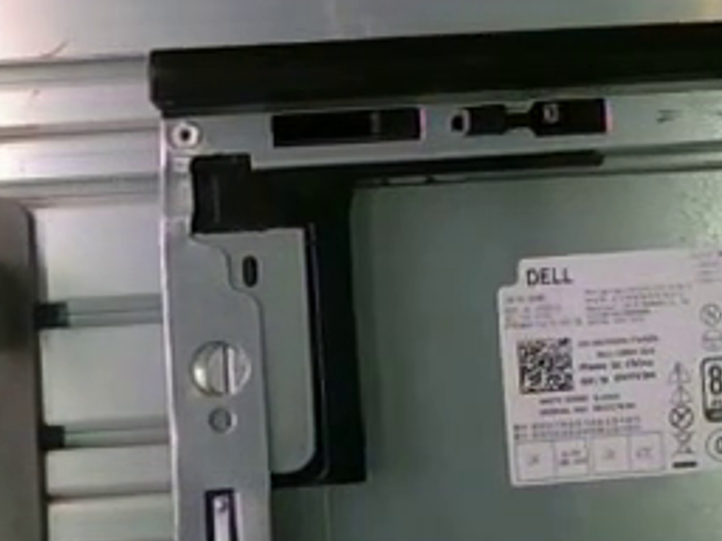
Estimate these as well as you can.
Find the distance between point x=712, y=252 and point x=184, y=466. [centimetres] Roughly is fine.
Around 11 centimetres.
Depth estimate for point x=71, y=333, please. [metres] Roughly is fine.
Around 0.36 metres.
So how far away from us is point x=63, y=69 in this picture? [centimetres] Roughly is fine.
Around 36 centimetres.
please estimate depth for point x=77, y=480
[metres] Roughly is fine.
Around 0.36 metres.
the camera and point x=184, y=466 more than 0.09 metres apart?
Yes.
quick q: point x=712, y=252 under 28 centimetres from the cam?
Yes.
